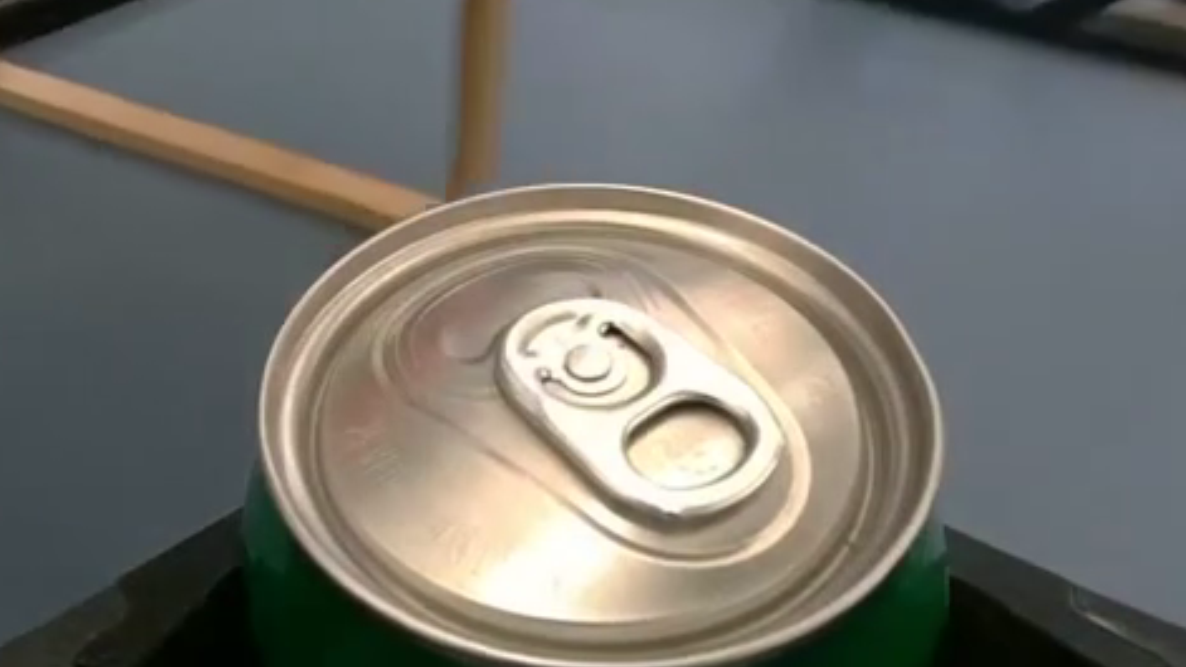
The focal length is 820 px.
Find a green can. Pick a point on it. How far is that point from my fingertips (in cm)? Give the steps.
Where the fingertips would meet: at (569, 525), depth ≈ 11.0 cm
Green can: at (595, 567), depth ≈ 6.3 cm
Forward = object depth - fingertip depth = 6.3 - 11.0 = -4.7 cm
Right of the fingertips ≈ -0.2 cm
Down from the fingertips ≈ -0.5 cm
Straight-line distance = sqrt(forward^2 + right^2 + down^2) = sqrt((-4.7)^2 + (-0.2)^2 + (-0.5)^2) = 4.7 cm
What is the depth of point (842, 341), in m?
0.078
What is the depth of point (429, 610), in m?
0.062
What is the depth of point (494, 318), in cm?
7.8
